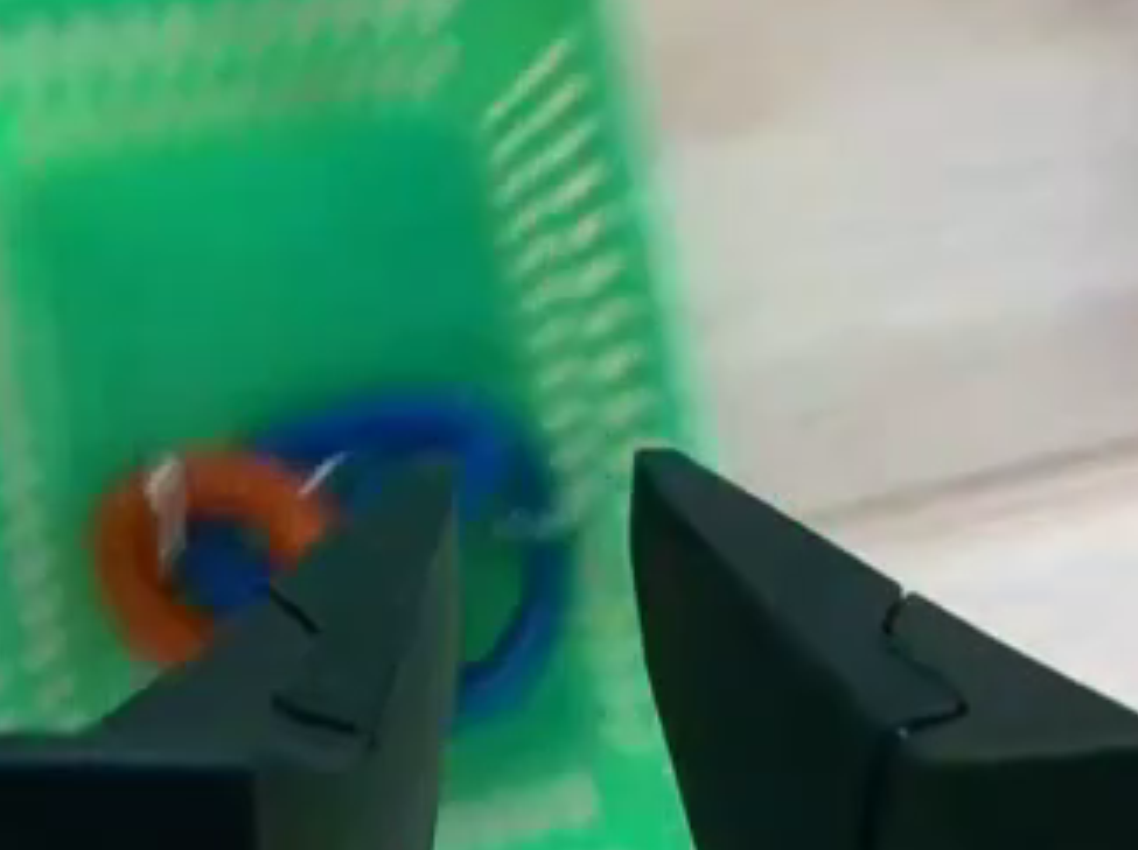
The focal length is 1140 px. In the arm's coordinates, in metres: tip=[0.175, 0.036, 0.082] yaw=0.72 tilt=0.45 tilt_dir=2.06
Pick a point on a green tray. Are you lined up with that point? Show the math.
Green tray: at (250, 320)
Where the gripper would land: (445, 444)
Error right in the picture ≈ -0.037 m
Error up in the picture ≈ 0.023 m
Picture right, in the arm's axes = (cos(yaw), sin(yaw)) = (cos(0.72), sin(0.72)) = (0.752, 0.659)
Picture up, in the arm's axes = (-sin(yaw), cos(yaw)) = (-0.659, 0.752)
Move = error right · picture right + error up · picture up = -0.037 · (0.752, 0.659) + 0.023 · (-0.659, 0.752) = (-0.043, -0.007) m
Target = tip + move = (0.175, 0.036) + (-0.043, -0.007) = (0.132, 0.029) m
Length of the move = √((-0.043)² + (-0.007)²) = 0.044 m
Lined up (within 0.02 m)? 0.044 ≥ 0.02, so no
